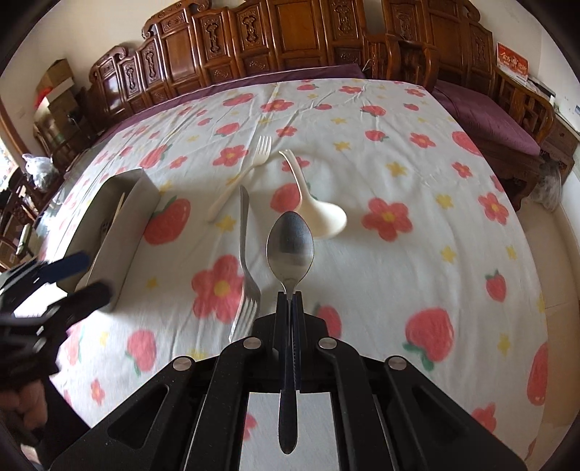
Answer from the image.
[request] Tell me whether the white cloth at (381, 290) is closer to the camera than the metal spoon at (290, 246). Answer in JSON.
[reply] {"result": false}
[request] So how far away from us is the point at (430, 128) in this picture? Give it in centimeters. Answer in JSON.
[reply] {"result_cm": 29.8}
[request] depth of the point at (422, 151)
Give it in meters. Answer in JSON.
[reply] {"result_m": 0.266}
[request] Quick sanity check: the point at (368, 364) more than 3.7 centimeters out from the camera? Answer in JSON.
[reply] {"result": true}
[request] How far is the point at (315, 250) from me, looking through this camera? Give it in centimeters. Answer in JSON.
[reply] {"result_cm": 21.2}
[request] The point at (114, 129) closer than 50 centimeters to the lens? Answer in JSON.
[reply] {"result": false}
